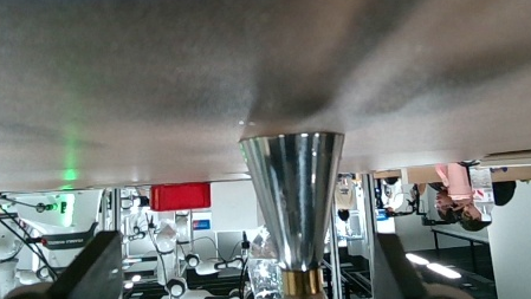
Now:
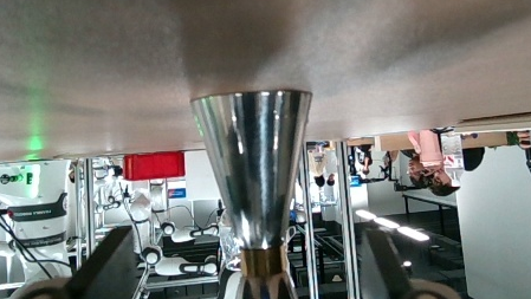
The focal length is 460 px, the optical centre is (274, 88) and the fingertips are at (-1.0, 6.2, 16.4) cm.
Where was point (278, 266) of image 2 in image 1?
[315, 287]
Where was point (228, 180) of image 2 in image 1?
[273, 210]
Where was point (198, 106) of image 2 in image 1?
[246, 146]
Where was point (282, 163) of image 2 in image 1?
[319, 196]
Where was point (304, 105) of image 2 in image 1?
[338, 145]
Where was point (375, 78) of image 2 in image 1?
[399, 118]
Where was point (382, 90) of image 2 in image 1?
[406, 129]
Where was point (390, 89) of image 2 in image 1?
[414, 127]
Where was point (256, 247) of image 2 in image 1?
[296, 269]
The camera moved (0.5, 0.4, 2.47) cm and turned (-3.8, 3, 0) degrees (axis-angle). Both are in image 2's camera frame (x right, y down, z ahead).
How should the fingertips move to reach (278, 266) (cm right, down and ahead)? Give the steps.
In image 1: (315, 287)
Lens distortion: small
Corrected for the turn = (315, 287) rotated by (3.8, -3, 0) degrees = (290, 251)
Disparity in y = 251 − 266 = -15 px
Pixels from centre = 251 − 88 = 163 px
Depth = (focal length × move down − pixels from centre × move ahead) / disparity = (460 × 0.4 − 163 × 2.47) / (-15) = (184 − 402.61) / (-15) = -218.61 / (-15) = 14.6 cm
Right of the camera = (x − centre x) × depth / focal length = (278 − 274) × 14.6 / 460 = 0.1 cm
Down from the camera = (y − centre y) × depth / focal length = (266 − 88) × 14.6 / 460 = 5.6 cm
Offset = (right, down, depth) − fingertips = (0.1, 5.6, 14.6) − (-1.0, 6.2, 16.4) = (1.1, -0.6, -1.8) cm
If I closed now, would that point be between the fingertips? yes
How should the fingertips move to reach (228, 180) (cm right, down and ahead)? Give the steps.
In image 1: (273, 210)
Lens distortion: small
Corrected for the turn = (273, 210) rotated by (3.8, -3, 0) degrees = (249, 178)
Disparity in x = 249 − 228 = 21 px
Pixels from centre = 249 − 274 = -25 px
Depth = (focal length × move right − pixels from centre × move ahead) / disparity = (460 × 0.5 − (-25) × 2.47) / 21 = (230 − (-61.75)) / 21 = 291.75 / 21 = 13.9 cm
Right of the camera = (x − centre x) × depth / focal length = (228 − 274) × 13.9 / 460 = -1.4 cm
Down from the camera = (y − centre y) × depth / focal length = (180 − 88) × 13.9 / 460 = 2.8 cm
Offset = (right, down, depth) − fingertips = (-1.4, 2.8, 13.9) − (-1.0, 6.2, 16.4) = (-0.4, -3.4, -2.5) cm
If I closed now, would that point be between the fingertips? no
